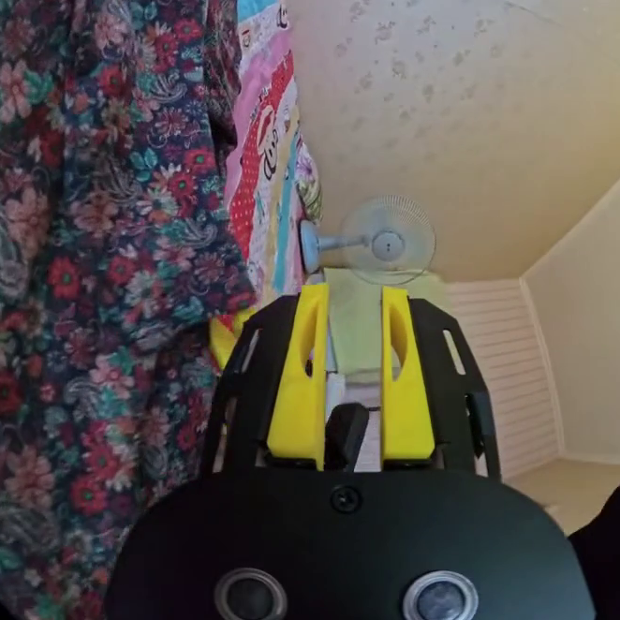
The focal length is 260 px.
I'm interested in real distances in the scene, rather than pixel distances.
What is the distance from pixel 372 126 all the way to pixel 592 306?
230.9cm

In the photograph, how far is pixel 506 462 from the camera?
180.0cm

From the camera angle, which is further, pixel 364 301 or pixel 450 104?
pixel 364 301

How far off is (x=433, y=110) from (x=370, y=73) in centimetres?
33.4

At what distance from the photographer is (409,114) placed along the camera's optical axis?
890 millimetres

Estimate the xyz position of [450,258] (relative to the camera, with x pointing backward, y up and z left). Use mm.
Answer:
(-1919, 420, -1126)

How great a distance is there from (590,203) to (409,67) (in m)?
1.82

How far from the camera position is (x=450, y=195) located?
4.304 feet

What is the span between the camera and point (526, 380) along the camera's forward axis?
2.02m

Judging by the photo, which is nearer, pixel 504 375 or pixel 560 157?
pixel 560 157

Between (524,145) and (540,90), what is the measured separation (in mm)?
344

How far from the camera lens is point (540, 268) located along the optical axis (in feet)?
6.52

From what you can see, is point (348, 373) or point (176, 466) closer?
point (176, 466)

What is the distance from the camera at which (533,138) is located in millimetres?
849

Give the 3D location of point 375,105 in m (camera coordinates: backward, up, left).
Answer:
(-0.867, 0.841, -0.233)

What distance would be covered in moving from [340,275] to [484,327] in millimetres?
1540

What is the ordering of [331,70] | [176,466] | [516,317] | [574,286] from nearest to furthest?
[176,466] < [331,70] < [574,286] < [516,317]

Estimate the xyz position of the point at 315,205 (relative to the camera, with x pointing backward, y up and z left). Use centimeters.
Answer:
(-113.4, 46.5, -1.3)

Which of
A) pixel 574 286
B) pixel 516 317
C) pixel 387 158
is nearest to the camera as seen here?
pixel 387 158

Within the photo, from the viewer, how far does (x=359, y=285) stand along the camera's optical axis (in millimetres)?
1969

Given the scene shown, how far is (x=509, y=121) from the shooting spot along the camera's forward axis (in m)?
0.81

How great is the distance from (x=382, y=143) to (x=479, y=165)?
22.56 inches

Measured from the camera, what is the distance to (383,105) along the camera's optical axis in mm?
864
